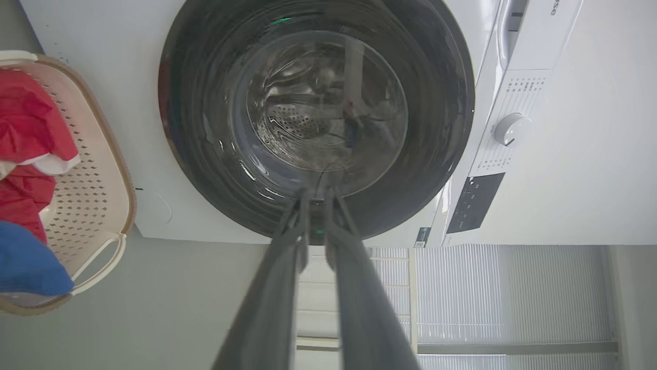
### In this photo, does the point at [580, 220] lie less than 390 mm from the point the shot was taken from?
No

### In this photo, does the point at [82, 263] lie less than 200 mm from the point the shot was taken from?
No

### In this photo, does the point at [599, 223] lie less than 300 mm from the point the shot was taken from?
No

### In this photo, does the point at [435, 155] lie less than 600 mm from the point the shot was taken from?
Yes

### In this photo, does the point at [384, 14] lie less than 450 mm from the point the shot was taken from?
Yes

### In this photo, does the point at [234, 99] lie less than 260 mm from the point the shot was taken from?
No

### How much distance separates the camera from the point at [137, 53]? No need to be exact.
About 385 mm.

### Judging from the image, how far is the point at [435, 155] from the point at [82, 263]? No need to be exact.
They're about 581 mm apart.

